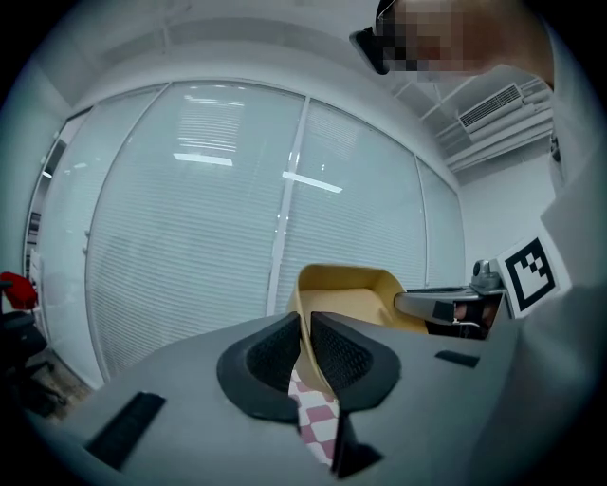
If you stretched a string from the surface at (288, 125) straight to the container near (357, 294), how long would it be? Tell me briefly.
About 36.3 in apart.

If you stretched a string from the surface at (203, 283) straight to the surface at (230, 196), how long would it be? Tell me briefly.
About 15.1 in apart.

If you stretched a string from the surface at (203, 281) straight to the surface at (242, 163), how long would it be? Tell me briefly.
About 21.6 in apart.

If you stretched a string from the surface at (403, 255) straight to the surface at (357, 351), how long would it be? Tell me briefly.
About 38.5 in apart.

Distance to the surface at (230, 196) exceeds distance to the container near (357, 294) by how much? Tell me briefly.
Around 15.6 in deeper.

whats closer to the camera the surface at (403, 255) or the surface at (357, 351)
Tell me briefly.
That would be the surface at (357, 351).

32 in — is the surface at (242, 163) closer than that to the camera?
Yes

